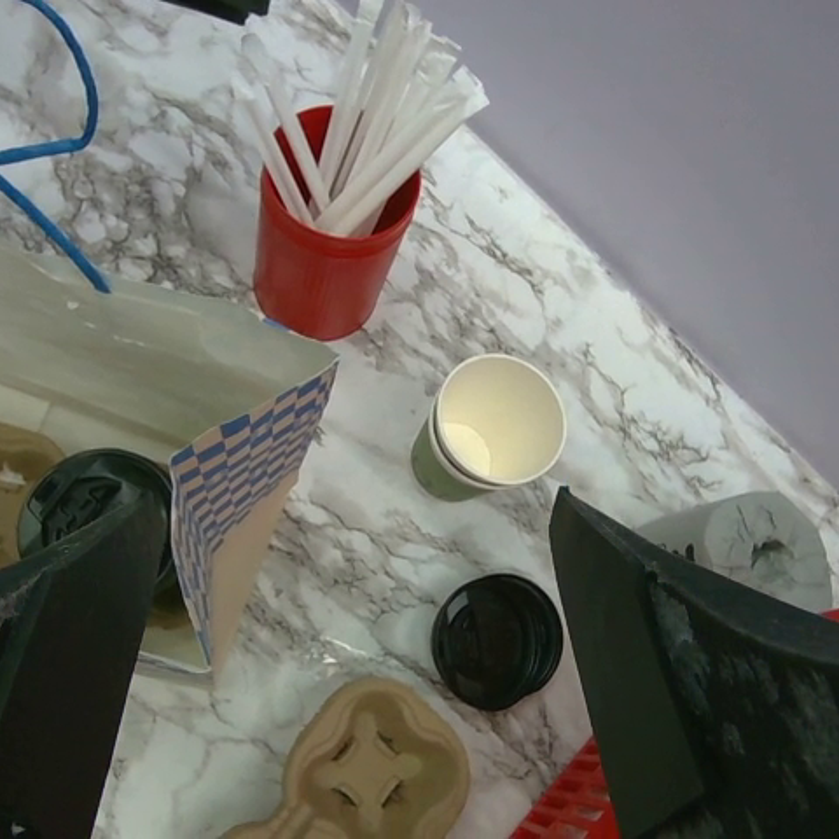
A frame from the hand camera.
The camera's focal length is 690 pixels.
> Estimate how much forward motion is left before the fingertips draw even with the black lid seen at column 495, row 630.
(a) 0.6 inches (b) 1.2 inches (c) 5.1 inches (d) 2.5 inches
c
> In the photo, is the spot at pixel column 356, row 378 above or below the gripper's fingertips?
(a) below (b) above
b
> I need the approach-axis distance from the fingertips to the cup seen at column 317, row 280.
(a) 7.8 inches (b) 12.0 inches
b
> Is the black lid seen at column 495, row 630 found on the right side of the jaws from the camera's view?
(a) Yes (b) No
a
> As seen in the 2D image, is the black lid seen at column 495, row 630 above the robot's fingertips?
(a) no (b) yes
a
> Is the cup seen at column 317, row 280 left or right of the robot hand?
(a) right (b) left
b
